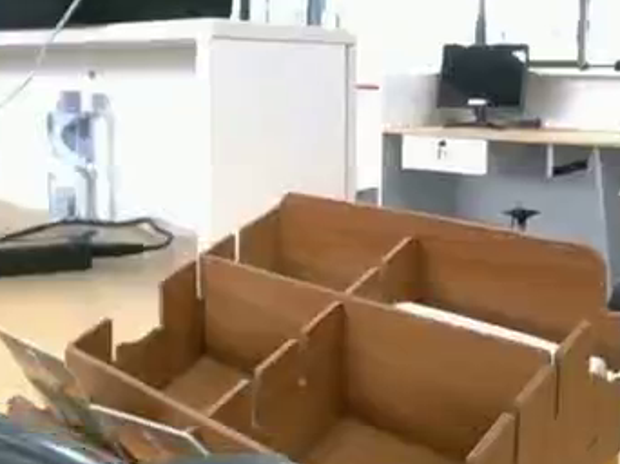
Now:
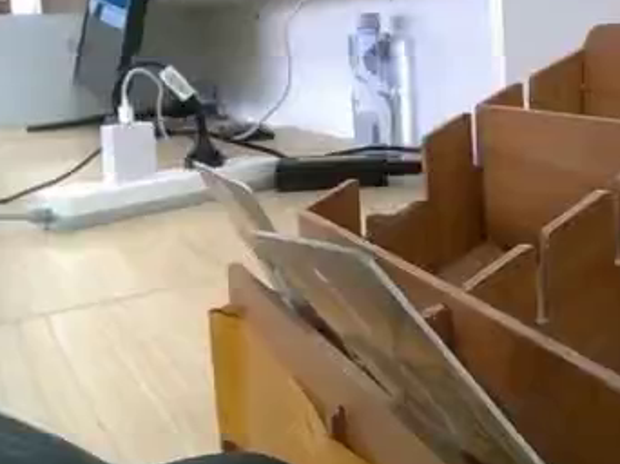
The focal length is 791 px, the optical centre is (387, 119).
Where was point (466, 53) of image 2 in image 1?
[163, 134]
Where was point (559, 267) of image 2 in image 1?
[265, 391]
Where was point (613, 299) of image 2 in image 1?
[298, 407]
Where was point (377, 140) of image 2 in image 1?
[73, 213]
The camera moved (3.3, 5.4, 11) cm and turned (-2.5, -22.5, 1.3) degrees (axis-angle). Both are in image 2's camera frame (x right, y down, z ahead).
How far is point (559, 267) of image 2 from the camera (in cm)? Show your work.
Same point in image 1: (265, 391)
Lens distortion: small
Without the rotation = (265, 391) rotated by (2.5, 22.5, -1.3) degrees = (586, 356)
Shift in y = 356 - 267 = 89 px
Pixels from centre = 356 - 119 = 237 px
Depth = (focal length · move down - pixels from centre · move ahead) / shift = (791 · 5.4 - 237 · 11) / 89 = (4271.4 - 2607) / 89 = 1664.4 / 89 = 18.7 cm
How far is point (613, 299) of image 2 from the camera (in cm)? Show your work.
Same point in image 1: (298, 407)
Lens distortion: small
Without the rotation = (298, 407) rotated by (2.5, 22.5, -1.3) degrees = (620, 376)
Shift in y = 376 - 299 = 77 px
Pixels from centre = 376 - 119 = 257 px
Depth = (focal length · move down - pixels from centre · move ahead) / shift = (791 · 5.4 - 257 · 11) / 77 = (4271.4 - 2827) / 77 = 1444.4 / 77 = 18.8 cm
